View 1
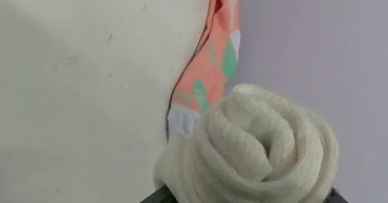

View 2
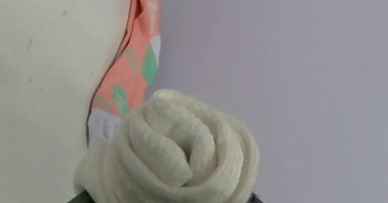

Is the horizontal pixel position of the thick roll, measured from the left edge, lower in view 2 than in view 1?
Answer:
Yes
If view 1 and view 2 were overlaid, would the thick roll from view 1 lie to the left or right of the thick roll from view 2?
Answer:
Right
